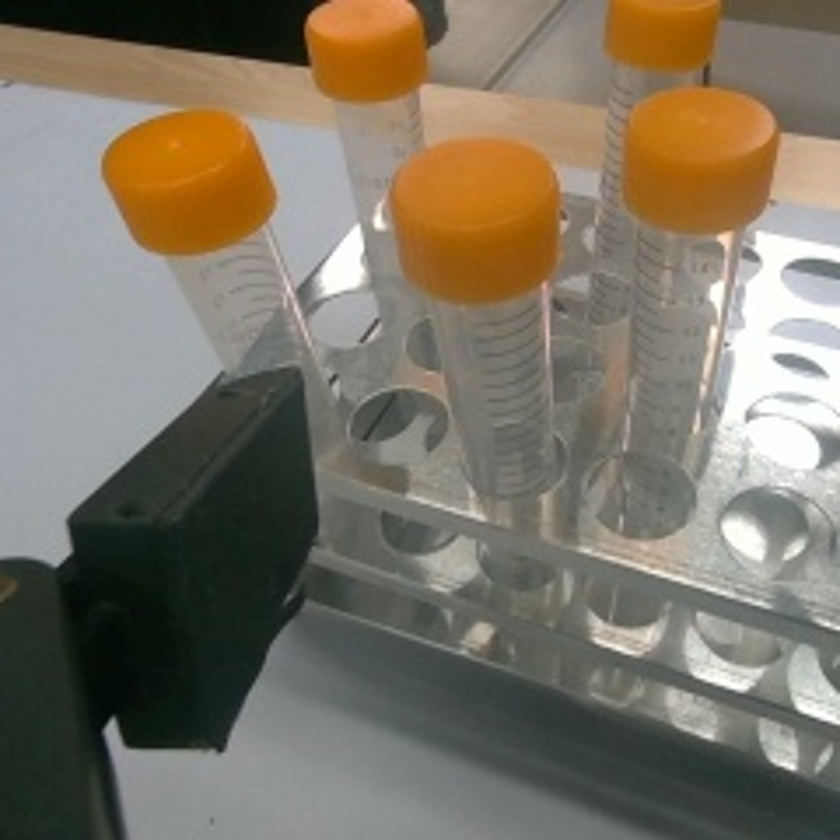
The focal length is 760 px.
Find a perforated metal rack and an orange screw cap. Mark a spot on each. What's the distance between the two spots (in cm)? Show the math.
Perforated metal rack: at (701, 607), depth ≈ 12.1 cm
Orange screw cap: at (701, 131), depth ≈ 10.0 cm
Difference in the image plane ≈ 6.8 cm
Depth difference = 12.1 - 10.0 = 2.1 cm
Total distance = sqrt(difference in the image plane^2 + depth difference^2) = sqrt(6.8^2 + 2.1^2) = 7.1 cm
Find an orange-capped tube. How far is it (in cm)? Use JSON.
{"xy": [477, 190], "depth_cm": 9.2}
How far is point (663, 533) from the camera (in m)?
0.126
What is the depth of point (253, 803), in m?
0.166
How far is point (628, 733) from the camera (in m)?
0.175
